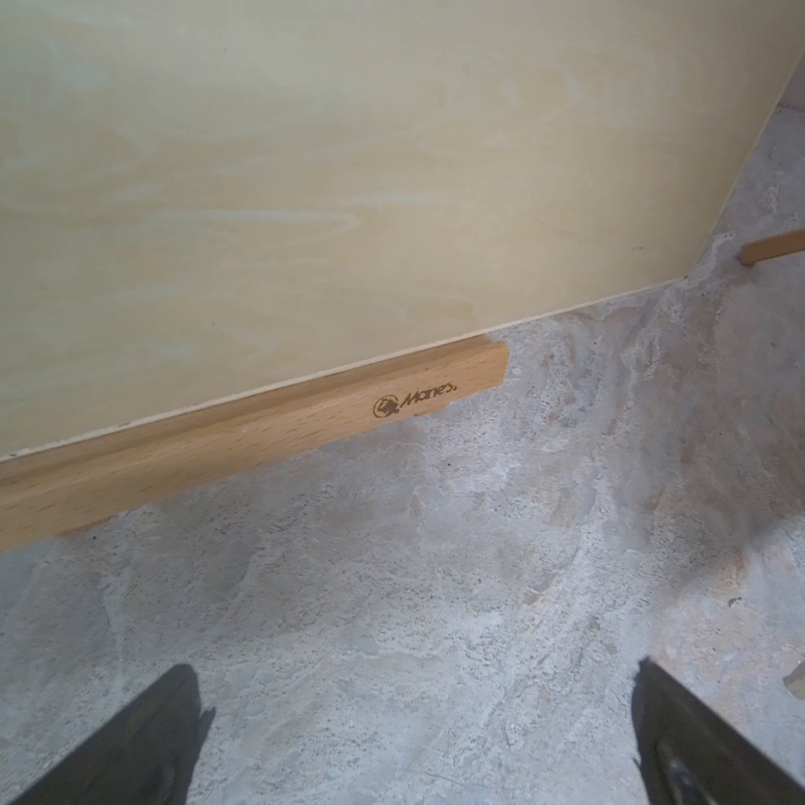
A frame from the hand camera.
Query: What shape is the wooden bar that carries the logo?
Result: Long, straight and narrow
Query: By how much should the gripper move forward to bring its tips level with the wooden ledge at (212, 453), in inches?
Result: 2.6 inches
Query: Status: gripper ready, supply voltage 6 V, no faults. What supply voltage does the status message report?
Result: The status message reports a supply voltage of 6 V.
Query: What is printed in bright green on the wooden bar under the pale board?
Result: The printing is dark brown, not green.
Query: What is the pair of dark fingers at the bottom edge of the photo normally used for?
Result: They are normally used for gripping and picking up objects.
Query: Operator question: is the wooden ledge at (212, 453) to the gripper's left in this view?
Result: yes
